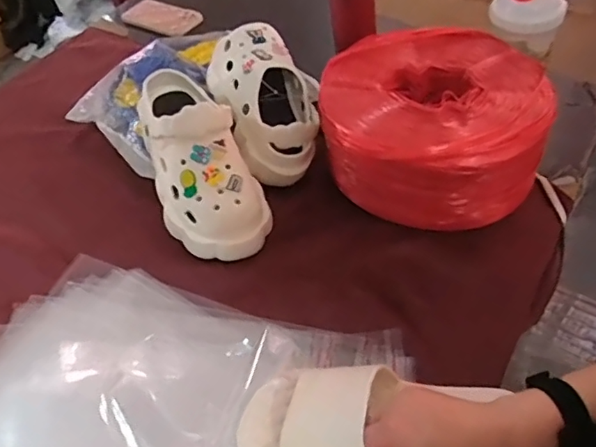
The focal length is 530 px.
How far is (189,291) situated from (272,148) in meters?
0.214

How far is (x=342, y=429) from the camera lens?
0.444 m

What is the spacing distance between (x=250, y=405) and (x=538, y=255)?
405mm

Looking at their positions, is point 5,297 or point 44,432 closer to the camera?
point 44,432

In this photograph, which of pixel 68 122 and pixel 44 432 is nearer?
pixel 44 432

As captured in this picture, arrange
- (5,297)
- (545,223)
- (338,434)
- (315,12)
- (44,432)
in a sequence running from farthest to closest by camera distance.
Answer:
1. (315,12)
2. (5,297)
3. (545,223)
4. (44,432)
5. (338,434)

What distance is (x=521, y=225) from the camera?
25.84 inches

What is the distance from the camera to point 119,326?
64.1cm

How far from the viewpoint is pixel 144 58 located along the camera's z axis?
2.771 feet

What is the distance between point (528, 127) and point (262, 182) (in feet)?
1.168

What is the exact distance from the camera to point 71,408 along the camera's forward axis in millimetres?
593

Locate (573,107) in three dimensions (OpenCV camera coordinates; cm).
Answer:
(43.6, -18.4, 80.4)

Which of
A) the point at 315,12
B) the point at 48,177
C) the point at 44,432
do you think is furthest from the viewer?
the point at 315,12

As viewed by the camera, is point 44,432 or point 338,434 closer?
point 338,434

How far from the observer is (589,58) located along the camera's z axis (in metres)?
1.101

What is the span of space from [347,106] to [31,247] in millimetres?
499

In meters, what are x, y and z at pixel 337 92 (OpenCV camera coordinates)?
(0.051, -0.168, 0.677)

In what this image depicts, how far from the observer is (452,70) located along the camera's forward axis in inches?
27.06

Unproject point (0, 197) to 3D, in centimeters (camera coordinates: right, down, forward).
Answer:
(-46.0, -4.1, 86.1)

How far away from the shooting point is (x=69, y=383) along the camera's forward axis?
0.611 metres

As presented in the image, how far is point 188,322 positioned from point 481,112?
1.411 feet

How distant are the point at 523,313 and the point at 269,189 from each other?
383 mm

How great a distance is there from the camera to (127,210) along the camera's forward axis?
0.776m
